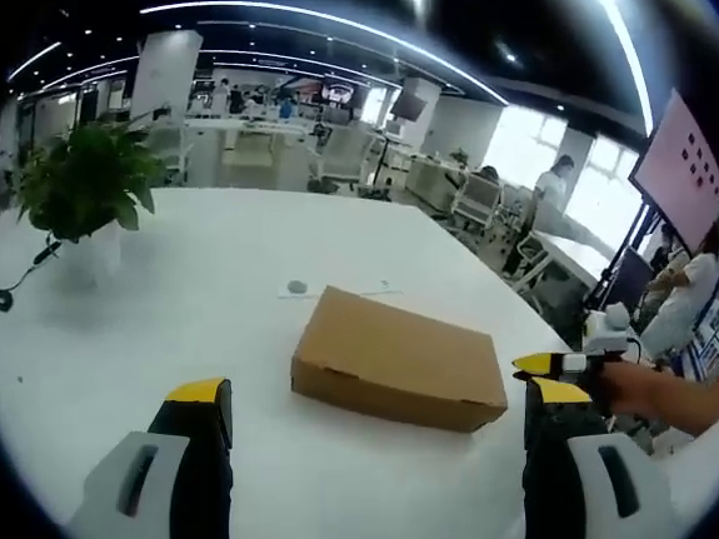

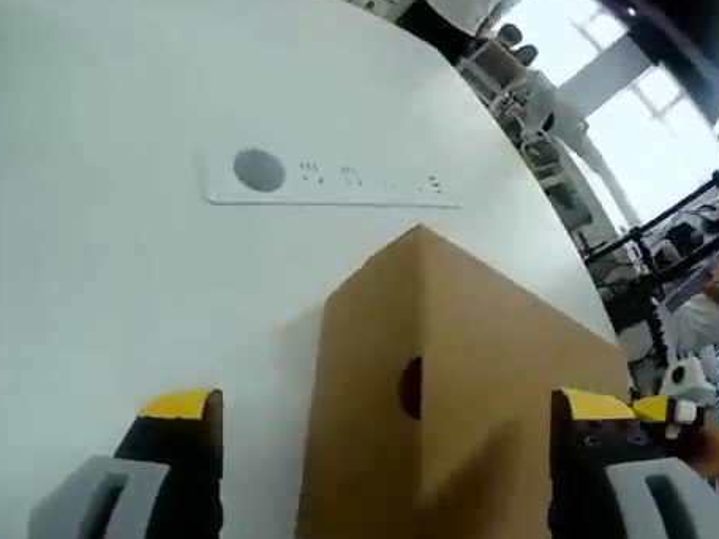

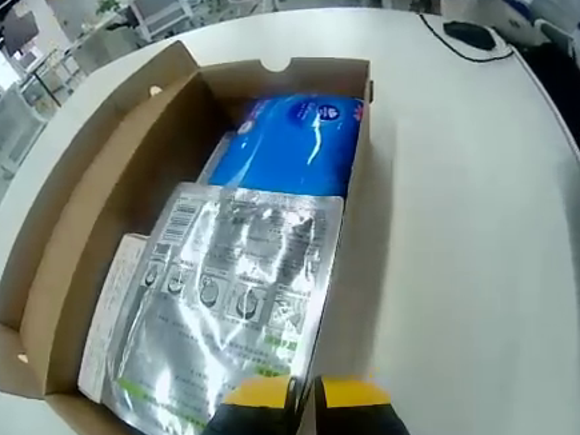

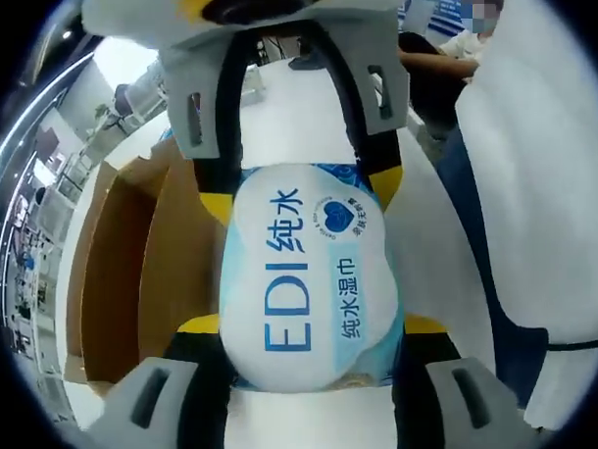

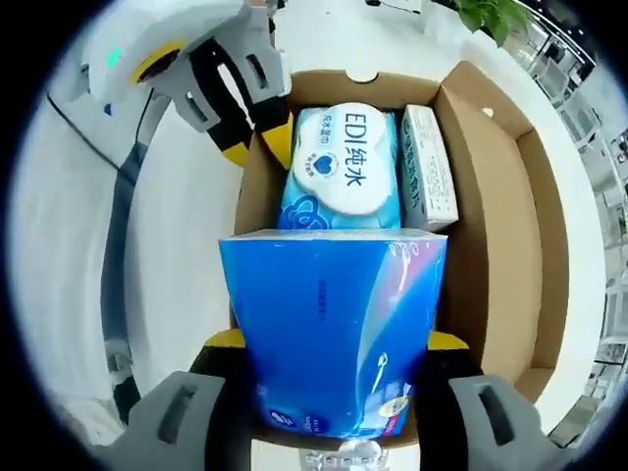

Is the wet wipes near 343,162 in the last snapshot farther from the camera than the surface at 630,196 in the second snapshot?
nope

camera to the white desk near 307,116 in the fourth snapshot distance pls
around 0.29 metres

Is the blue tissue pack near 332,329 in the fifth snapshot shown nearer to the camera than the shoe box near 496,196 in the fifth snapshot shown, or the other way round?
the blue tissue pack

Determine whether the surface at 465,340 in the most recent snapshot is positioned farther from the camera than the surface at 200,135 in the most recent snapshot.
nope

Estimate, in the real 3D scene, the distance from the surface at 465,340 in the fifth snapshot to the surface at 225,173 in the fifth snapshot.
around 0.29 metres

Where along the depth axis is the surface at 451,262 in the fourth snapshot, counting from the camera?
around 0.15 metres

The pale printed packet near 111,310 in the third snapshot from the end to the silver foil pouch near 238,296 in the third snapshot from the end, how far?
around 0.09 metres

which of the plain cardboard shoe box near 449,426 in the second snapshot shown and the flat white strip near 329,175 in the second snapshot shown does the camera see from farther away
the flat white strip

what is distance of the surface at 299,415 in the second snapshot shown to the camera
around 0.17 metres

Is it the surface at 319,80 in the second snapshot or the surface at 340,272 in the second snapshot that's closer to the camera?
the surface at 340,272 in the second snapshot

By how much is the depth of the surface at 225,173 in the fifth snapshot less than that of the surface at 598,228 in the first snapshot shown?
3.04 metres

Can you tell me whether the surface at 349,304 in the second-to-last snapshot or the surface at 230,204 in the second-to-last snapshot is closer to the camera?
the surface at 349,304 in the second-to-last snapshot

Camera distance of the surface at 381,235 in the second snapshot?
around 0.28 metres

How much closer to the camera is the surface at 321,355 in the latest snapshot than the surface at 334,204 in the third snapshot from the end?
0.08 metres

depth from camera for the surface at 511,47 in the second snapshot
around 2.27 metres

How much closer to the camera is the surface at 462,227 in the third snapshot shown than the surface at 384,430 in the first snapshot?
0.13 metres

